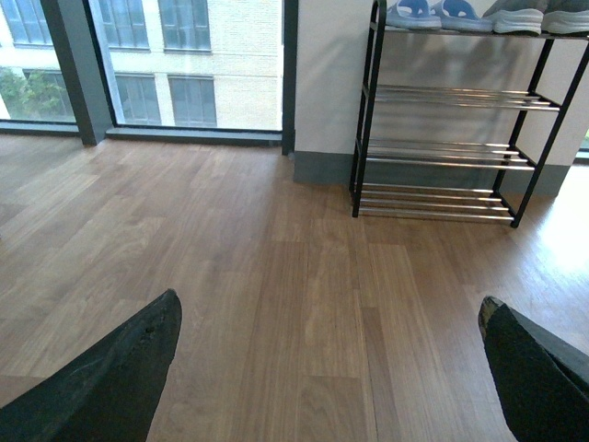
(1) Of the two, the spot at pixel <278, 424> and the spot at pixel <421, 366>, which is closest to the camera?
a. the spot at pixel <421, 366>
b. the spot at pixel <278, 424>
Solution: b
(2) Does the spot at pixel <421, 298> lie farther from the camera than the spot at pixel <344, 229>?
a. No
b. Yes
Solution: a
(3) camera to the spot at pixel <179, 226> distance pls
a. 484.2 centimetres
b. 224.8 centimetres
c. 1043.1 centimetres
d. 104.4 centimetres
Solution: d
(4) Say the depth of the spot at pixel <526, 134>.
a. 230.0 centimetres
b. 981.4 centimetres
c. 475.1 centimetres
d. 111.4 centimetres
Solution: d
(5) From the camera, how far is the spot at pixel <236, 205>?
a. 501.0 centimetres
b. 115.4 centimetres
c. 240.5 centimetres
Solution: b
